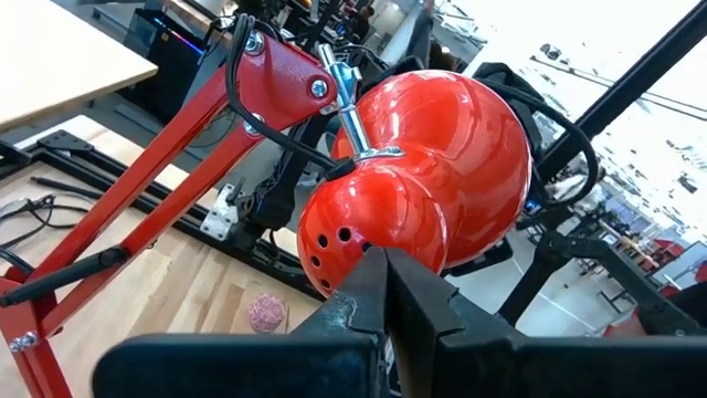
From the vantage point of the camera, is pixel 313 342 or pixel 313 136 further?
pixel 313 136

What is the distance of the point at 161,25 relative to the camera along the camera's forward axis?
2.125m

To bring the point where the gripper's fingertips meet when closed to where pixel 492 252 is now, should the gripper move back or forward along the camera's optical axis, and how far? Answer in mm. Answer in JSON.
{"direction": "forward", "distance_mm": 186}

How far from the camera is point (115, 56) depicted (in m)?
1.003

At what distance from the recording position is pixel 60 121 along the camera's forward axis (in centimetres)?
73.5

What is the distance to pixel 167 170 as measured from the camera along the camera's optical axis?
2.536 feet

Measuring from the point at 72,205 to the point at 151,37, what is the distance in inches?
80.47

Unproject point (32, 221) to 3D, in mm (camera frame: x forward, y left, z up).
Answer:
(516, 472, -29)

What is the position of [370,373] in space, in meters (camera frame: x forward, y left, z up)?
(0.036, -0.002, -0.017)

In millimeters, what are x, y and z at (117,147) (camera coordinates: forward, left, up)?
(739, 496, 113)

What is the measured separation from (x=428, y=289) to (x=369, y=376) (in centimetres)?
4.2

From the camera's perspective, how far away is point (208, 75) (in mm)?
2126

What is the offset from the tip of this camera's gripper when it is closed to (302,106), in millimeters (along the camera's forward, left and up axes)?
(67, 37, 66)

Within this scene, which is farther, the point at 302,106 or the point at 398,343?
the point at 302,106

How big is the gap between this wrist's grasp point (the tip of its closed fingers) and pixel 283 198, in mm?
565

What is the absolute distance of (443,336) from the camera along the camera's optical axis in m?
0.058

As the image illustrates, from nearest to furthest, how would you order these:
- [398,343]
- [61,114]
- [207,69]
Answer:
[398,343] < [61,114] < [207,69]

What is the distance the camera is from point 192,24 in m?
1.888

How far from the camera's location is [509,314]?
0.804m

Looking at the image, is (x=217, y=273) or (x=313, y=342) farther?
(x=217, y=273)

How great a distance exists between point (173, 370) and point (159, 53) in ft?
8.610

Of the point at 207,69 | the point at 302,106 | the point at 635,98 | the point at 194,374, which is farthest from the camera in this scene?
the point at 207,69

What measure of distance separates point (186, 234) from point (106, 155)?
217mm

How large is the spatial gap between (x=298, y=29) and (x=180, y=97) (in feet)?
3.369

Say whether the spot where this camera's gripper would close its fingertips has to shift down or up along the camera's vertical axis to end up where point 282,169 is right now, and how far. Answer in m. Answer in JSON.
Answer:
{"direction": "up", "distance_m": 0.077}

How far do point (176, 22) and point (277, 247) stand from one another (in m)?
2.035

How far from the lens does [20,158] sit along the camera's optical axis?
0.559 metres
